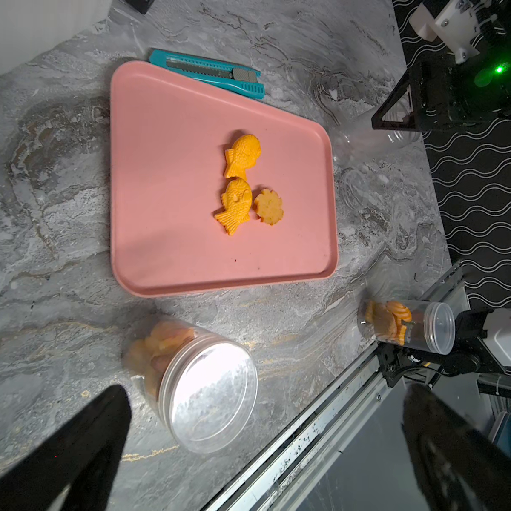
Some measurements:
Q1. If fog creeps into the image from the bottom edge, which of the teal cutter or the jar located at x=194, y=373 is swallowed first?
A1. the jar

Q2. In a 1x2 grid whose cells are indexed by decreasing x, which cell contains the pink tray located at x=177, y=119, column 1 or column 0?
A2. column 1

Q3. If the jar gets picked up only if it is not closer to the camera than the teal cutter, does the jar get picked up?
A3. no

Q4. If the gripper ignored the item closer to the image's bottom edge, which of the jar or the teal cutter would it pick?
A4. the teal cutter

